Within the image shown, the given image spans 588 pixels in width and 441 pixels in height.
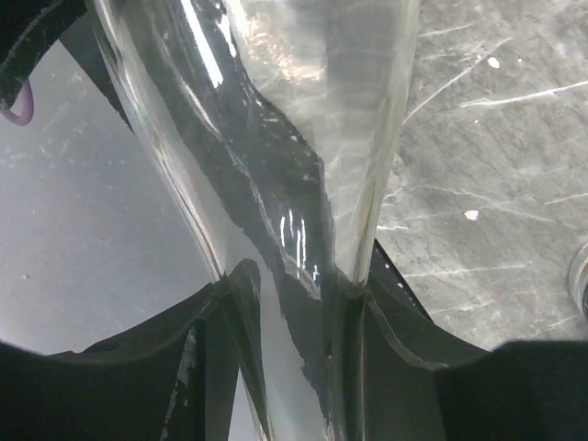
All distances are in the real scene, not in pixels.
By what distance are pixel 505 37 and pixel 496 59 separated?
13 millimetres

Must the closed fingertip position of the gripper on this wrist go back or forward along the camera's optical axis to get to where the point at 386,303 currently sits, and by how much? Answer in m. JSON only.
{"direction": "back", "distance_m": 0.050}

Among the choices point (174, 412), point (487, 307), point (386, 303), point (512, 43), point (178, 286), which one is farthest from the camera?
point (178, 286)

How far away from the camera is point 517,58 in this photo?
0.24m

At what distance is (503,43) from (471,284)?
0.587 ft

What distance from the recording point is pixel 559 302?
30.0 centimetres

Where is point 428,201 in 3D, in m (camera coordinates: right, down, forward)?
(0.102, -0.014, 0.298)

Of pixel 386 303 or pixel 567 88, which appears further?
pixel 567 88

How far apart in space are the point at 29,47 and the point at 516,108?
265 millimetres

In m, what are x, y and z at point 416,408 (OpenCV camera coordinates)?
(0.016, 0.025, 0.052)

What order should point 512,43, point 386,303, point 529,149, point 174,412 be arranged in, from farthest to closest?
point 529,149
point 512,43
point 386,303
point 174,412

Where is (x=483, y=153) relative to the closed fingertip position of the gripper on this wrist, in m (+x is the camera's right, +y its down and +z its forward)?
(0.132, -0.065, 0.124)

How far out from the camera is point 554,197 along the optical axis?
0.890ft

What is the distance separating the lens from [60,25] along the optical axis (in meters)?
0.13

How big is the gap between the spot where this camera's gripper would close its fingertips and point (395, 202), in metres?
0.18

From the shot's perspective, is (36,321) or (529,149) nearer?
(529,149)

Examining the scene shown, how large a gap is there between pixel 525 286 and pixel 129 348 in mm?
315

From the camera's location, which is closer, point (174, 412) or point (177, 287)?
point (174, 412)

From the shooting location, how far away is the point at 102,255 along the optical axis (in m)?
0.41

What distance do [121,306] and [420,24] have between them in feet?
1.27

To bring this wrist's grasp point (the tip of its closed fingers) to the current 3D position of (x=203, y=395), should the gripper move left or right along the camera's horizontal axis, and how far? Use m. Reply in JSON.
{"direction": "left", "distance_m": 0.020}

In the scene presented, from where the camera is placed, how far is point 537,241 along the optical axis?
0.29 meters

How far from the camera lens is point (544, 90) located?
0.25 meters

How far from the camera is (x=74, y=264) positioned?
0.42m

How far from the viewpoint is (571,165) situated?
0.26m

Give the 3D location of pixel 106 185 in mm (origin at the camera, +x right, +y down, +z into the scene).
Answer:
(-171, -32, 371)

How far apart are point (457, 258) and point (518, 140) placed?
10.0cm
